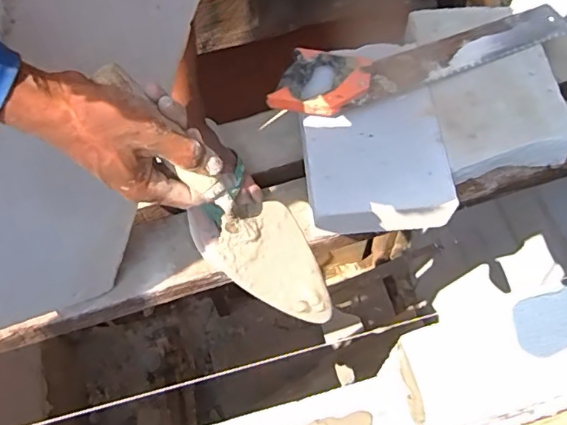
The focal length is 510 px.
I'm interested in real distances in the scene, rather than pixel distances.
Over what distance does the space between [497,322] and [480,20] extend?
117.0cm

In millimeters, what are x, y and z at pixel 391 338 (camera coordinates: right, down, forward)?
(513, 598, 2439)

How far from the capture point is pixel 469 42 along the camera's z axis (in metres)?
0.817

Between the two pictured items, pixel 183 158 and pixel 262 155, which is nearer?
pixel 183 158

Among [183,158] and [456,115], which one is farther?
[456,115]

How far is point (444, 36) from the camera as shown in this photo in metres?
0.849

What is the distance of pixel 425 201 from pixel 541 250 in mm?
844

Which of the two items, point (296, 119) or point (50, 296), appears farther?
point (296, 119)

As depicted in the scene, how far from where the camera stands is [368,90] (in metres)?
0.760

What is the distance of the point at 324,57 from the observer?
78.7cm

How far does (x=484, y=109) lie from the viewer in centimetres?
76.3

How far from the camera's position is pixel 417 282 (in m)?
2.392

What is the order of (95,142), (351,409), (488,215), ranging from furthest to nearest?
(488,215) → (351,409) → (95,142)

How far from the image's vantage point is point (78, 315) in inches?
28.00

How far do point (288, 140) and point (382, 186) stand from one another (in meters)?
0.214

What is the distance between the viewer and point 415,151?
0.735 meters

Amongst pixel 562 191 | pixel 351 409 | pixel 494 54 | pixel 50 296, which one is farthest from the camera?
pixel 562 191

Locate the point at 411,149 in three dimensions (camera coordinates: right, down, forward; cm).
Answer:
(18.5, -9.0, 73.7)

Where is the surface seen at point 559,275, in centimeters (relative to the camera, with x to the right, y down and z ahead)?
(70.2, 16.1, 130.0)

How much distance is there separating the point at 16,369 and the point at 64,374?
1.175ft

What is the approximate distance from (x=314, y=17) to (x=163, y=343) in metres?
1.570

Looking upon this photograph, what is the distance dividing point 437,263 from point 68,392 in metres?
1.683

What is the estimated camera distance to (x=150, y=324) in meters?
2.585
